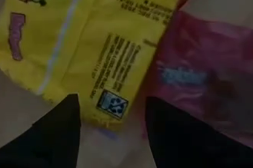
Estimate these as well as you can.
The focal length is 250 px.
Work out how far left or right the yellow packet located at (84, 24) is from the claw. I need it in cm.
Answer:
Looks like 1.4 cm left.
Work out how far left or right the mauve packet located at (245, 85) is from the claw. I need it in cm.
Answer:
Looks like 6.7 cm right.
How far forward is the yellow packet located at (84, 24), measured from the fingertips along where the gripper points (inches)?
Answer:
0.4 in.
